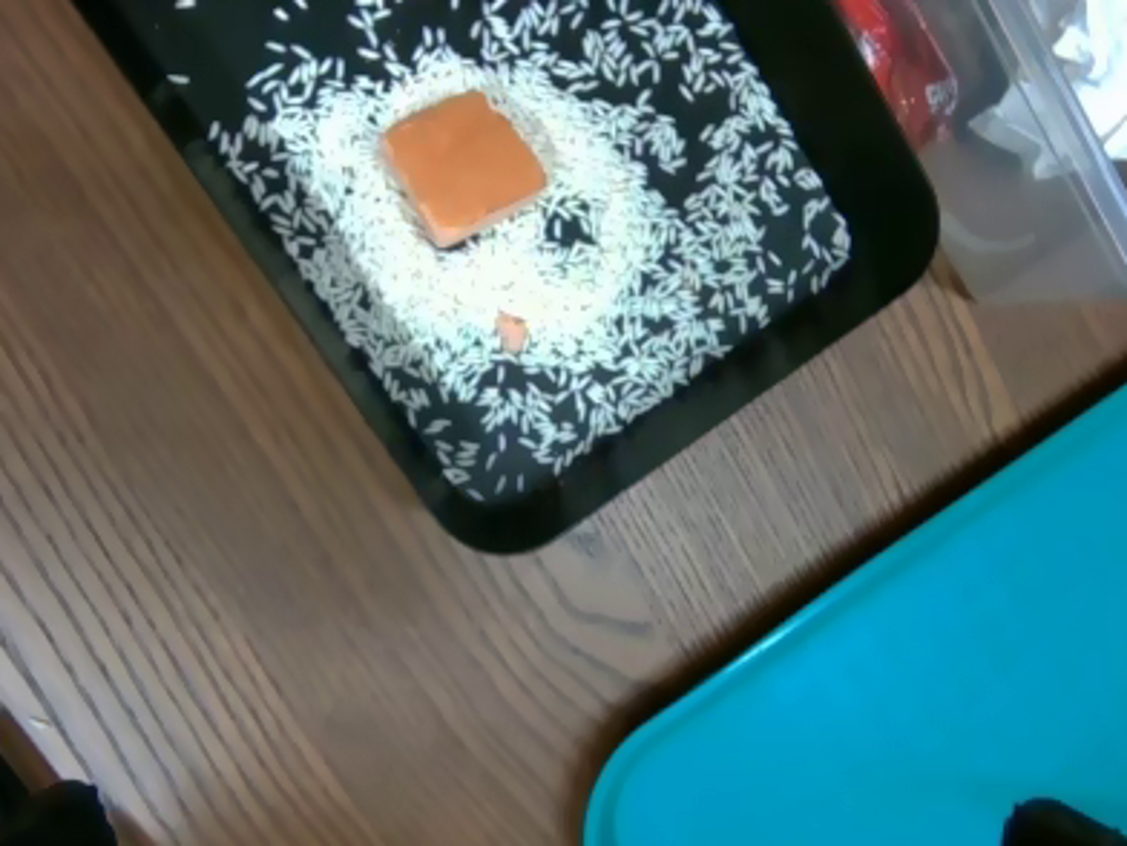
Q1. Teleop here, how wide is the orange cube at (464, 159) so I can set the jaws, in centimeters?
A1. Around 3.9 centimeters.

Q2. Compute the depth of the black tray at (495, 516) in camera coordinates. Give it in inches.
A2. Around 12.5 inches.

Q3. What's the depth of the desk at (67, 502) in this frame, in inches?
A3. Around 11.7 inches.

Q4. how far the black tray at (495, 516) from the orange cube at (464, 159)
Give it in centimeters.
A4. Around 11.4 centimeters.

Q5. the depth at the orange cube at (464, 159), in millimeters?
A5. Around 281 millimeters.

